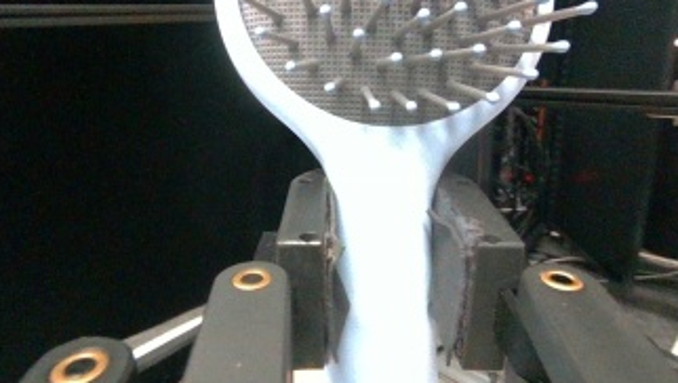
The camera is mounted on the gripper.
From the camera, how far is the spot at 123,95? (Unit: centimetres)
It's 97.4 centimeters away.
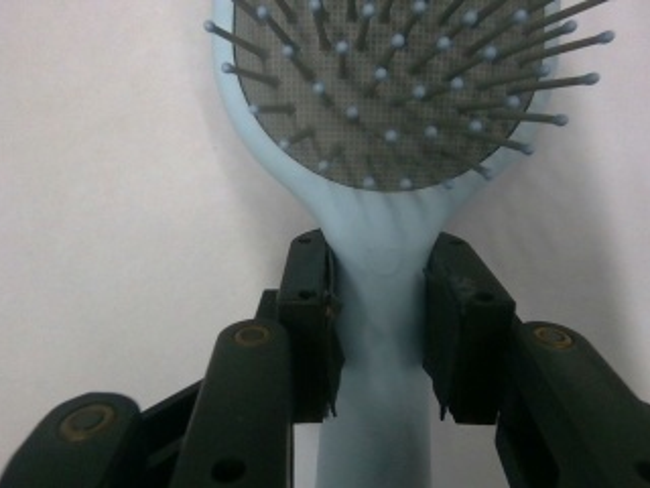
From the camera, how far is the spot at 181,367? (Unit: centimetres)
It's 11.2 centimeters away.
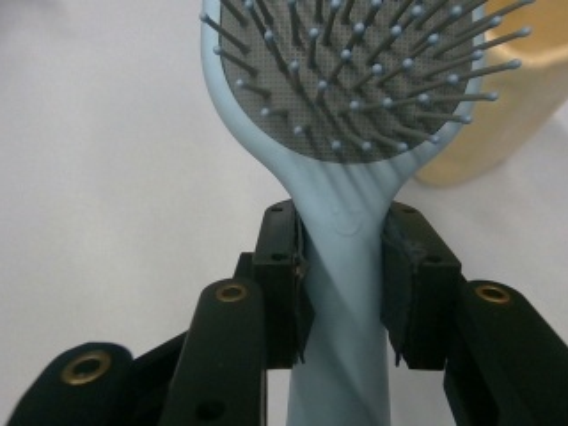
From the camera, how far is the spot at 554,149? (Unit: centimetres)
It's 26.7 centimeters away.
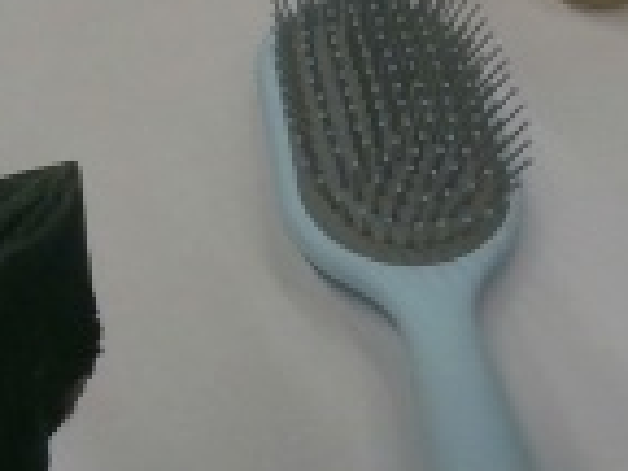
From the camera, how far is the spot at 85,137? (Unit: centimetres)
It's 29.6 centimeters away.
